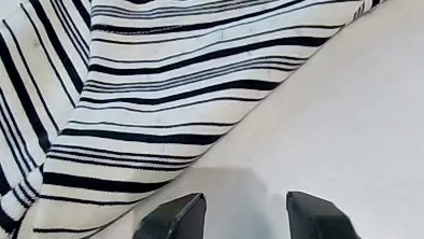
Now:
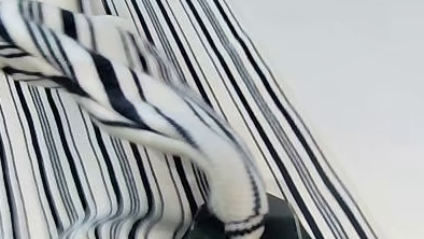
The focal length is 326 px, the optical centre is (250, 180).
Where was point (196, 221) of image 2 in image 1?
on the gripper
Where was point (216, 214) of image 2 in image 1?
on the gripper
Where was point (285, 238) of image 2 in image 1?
on the gripper
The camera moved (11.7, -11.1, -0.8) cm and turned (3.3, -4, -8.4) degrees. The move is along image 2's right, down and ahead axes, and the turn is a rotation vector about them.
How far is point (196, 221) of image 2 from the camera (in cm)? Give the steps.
Match in image 1: it moves with the camera, so can't triangulate
Estimated depth: about 7.0 cm
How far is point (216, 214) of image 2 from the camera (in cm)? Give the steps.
Match in image 1: it moves with the camera, so can't triangulate
Estimated depth: about 7.2 cm
